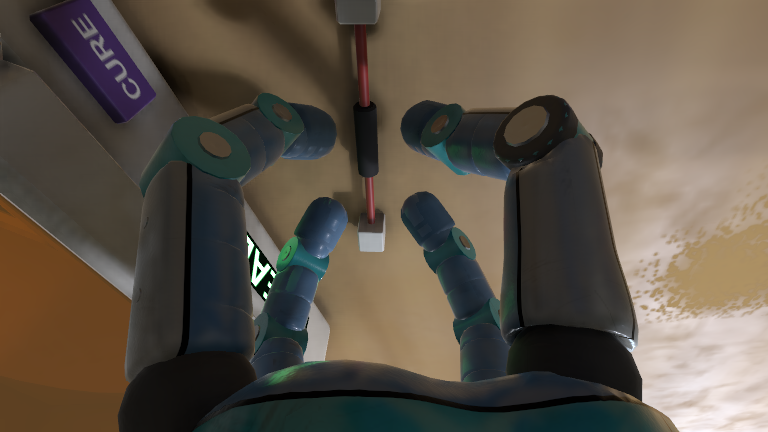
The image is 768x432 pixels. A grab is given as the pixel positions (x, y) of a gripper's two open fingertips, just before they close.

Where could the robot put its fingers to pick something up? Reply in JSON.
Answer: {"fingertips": [[333, 149], [406, 150]]}

